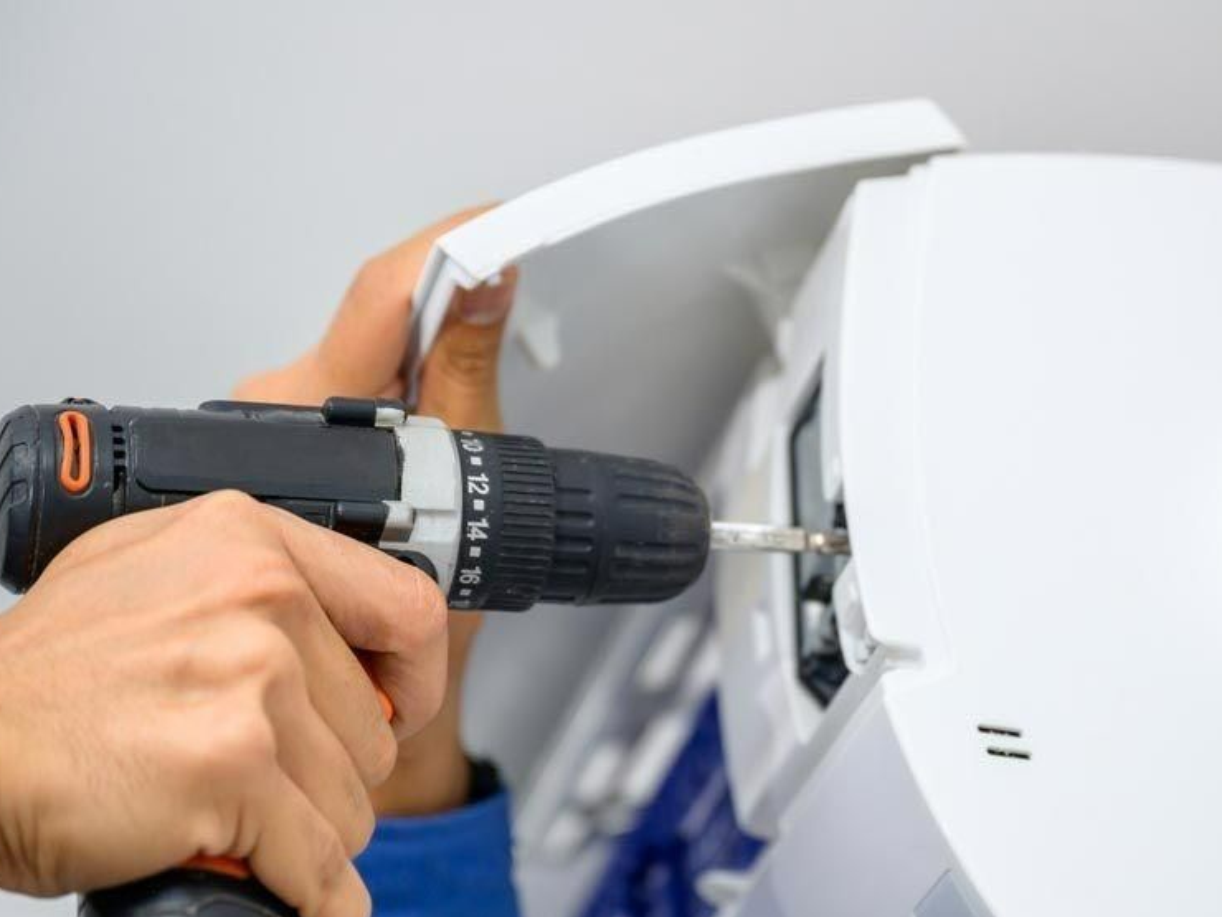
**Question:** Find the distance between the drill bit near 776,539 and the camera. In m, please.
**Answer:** 0.64 metres

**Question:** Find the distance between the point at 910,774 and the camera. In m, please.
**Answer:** 0.57 metres

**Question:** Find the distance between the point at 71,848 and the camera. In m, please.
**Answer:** 0.50 metres

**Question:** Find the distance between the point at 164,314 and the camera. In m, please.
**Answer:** 0.69 metres

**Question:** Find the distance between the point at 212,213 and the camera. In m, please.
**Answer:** 0.68 metres

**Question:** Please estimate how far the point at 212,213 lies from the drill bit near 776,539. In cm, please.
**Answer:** 20 centimetres

